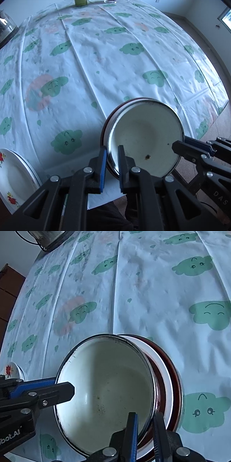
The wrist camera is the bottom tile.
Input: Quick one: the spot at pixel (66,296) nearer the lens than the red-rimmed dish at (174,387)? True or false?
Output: false
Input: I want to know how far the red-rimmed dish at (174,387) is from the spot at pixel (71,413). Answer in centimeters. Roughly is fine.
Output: about 11cm
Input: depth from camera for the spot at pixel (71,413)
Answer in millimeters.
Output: about 163mm
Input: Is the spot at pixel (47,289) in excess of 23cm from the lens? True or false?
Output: true
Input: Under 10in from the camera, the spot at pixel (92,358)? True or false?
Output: true
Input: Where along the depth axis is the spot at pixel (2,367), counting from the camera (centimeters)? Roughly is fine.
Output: about 47cm
